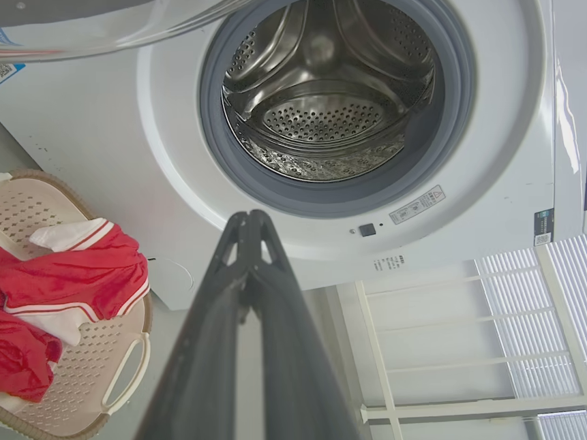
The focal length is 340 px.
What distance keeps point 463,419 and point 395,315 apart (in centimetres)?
56.3

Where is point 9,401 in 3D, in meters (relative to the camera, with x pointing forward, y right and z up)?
(0.384, -0.357, -0.232)

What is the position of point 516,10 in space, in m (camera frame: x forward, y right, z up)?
(0.345, 0.229, 0.215)

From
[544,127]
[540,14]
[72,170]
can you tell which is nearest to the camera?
[540,14]

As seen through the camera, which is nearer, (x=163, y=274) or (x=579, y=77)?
(x=579, y=77)

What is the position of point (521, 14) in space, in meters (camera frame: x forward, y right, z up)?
(0.347, 0.234, 0.212)

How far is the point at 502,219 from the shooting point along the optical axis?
0.500m

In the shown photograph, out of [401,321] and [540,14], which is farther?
[401,321]

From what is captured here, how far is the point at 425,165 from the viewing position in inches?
18.56

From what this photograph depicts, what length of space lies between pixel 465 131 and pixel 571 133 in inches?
4.74

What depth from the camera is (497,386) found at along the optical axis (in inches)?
67.74

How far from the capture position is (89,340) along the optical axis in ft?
1.634

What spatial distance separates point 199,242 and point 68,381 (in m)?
0.276

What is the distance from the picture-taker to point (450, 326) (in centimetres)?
185.4

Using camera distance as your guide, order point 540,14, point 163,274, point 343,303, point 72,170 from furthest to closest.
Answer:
point 343,303, point 163,274, point 72,170, point 540,14

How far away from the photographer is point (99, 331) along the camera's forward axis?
50.7 cm

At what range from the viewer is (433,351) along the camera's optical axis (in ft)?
6.091

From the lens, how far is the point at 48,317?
433mm

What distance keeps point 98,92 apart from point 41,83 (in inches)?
3.43

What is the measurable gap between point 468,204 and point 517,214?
0.067 meters

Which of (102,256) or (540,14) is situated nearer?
(540,14)

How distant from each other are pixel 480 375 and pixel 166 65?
77.78 inches

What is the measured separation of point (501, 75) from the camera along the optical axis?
38.9 cm
